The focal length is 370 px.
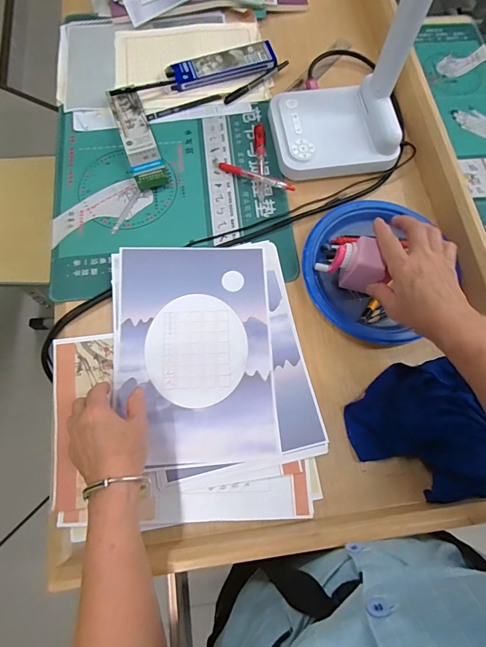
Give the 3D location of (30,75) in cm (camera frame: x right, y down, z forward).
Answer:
(-93.2, -109.1, 163.4)

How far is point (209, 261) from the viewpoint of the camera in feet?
1.73

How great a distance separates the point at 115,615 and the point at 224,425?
0.696 ft

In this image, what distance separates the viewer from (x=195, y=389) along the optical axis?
47.7cm

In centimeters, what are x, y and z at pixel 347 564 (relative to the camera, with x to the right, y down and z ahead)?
(10.0, 23.0, 35.5)

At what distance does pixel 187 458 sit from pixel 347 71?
677 mm

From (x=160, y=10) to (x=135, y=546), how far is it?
32.66 inches

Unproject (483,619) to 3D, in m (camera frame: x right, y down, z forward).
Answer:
(0.137, 0.169, 0.212)

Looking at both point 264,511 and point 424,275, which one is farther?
point 264,511

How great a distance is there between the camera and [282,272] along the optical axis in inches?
20.86

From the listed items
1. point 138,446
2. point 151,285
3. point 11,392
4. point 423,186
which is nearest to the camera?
point 138,446

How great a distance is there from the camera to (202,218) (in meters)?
0.56

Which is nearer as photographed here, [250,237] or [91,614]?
[91,614]

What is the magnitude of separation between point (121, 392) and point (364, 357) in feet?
1.05

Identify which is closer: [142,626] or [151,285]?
[142,626]

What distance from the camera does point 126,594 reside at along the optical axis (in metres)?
0.31

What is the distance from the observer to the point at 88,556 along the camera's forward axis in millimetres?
323

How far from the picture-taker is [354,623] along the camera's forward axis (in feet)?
0.78

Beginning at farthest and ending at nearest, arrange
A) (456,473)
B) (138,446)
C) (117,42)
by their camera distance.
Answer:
(117,42), (456,473), (138,446)

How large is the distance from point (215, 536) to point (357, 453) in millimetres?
193

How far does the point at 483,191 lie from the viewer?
0.83m

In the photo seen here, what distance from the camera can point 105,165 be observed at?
586 mm

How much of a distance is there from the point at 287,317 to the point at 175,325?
0.503 ft
